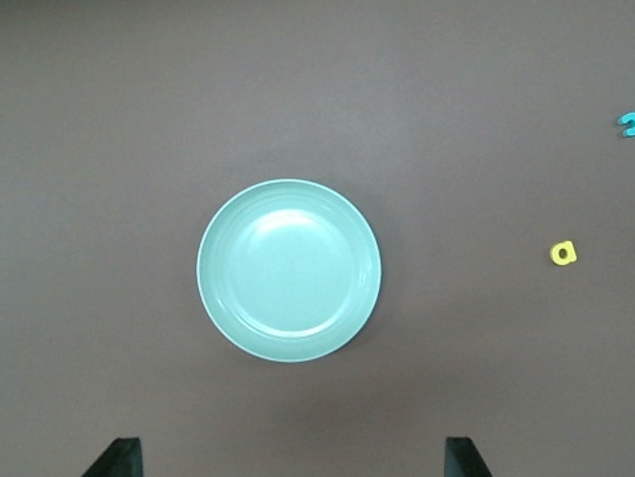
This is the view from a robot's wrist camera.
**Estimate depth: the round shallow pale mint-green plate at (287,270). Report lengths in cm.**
56.8 centimetres

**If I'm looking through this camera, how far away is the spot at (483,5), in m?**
0.554 metres

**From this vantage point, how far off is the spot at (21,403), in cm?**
59.5 centimetres

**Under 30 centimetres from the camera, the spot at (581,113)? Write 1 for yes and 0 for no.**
0

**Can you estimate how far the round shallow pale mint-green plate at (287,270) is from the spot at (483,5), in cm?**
35.6 centimetres

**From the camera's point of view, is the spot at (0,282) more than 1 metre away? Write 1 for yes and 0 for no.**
0

